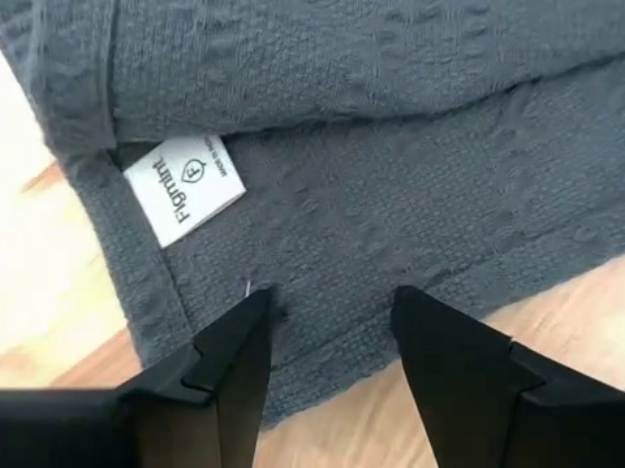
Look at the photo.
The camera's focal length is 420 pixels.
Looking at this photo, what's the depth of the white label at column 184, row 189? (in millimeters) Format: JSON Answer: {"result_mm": 120}
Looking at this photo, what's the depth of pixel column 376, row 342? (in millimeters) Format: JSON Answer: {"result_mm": 113}
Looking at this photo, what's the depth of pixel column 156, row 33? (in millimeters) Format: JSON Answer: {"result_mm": 99}
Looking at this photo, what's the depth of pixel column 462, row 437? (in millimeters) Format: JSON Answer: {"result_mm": 73}
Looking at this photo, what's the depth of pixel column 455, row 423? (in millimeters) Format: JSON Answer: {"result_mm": 76}
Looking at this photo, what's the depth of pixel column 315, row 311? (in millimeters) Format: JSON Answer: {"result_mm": 115}
